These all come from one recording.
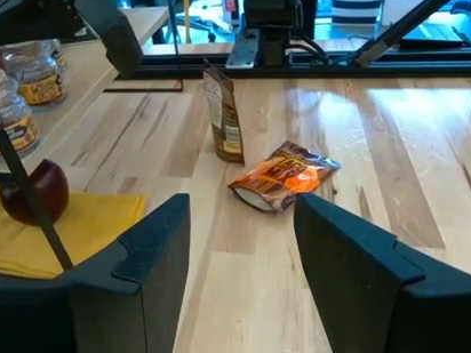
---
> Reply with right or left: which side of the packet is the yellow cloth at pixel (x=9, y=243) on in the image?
left
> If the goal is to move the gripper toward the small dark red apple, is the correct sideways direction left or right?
left
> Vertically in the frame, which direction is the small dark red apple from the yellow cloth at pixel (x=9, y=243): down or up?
up
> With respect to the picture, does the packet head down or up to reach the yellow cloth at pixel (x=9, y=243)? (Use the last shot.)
down
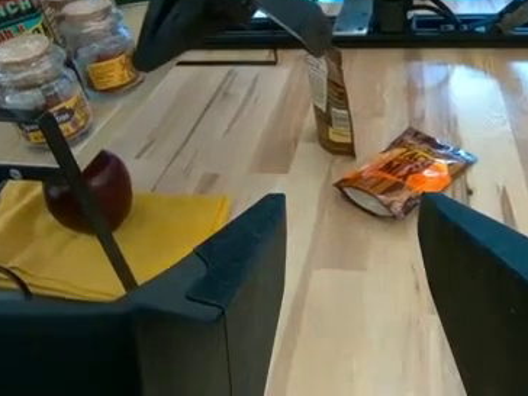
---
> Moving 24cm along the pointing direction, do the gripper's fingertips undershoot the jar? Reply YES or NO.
NO
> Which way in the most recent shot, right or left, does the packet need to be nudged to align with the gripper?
left
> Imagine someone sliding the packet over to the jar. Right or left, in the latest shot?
left
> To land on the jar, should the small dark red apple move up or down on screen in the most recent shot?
up
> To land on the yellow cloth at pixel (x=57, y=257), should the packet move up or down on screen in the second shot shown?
down
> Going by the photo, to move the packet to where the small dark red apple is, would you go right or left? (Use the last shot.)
left
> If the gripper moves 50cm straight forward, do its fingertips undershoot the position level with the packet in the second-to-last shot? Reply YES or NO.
NO
